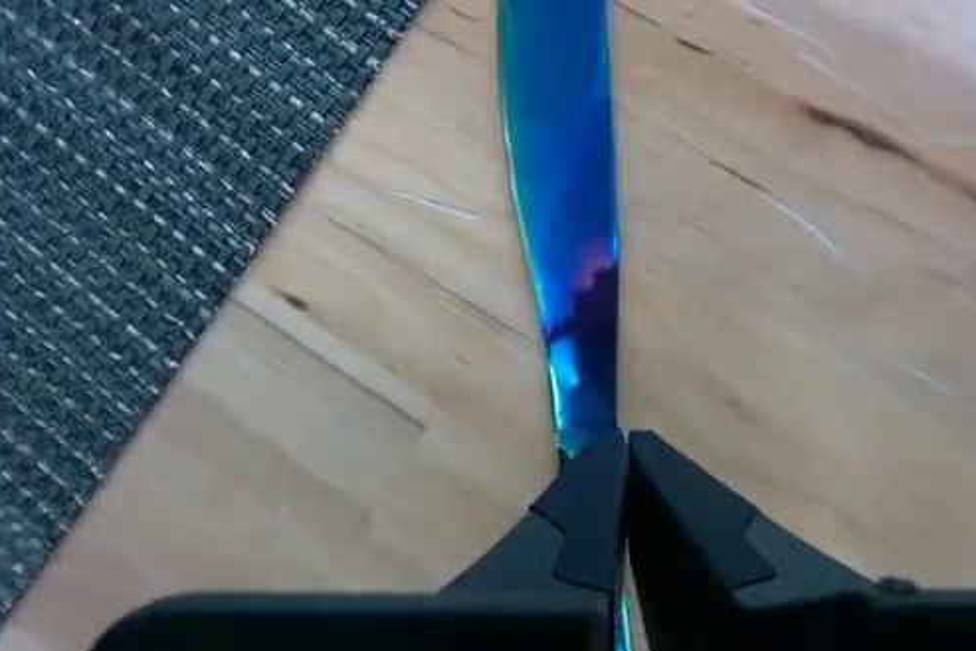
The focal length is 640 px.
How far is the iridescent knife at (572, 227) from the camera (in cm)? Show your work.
Physical size: about 2.0 cm
Edges: (520, 230), (617, 225)
Apparent size = sqrt((617 - 520)^2 + (230 - 225)^2) = 97 px
Distance from the camera = focal length * physical size / apparent size = 640 * 2.0 / 97 = 13.2 cm
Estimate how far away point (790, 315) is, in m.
0.125
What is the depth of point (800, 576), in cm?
6.1
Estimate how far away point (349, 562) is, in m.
0.140
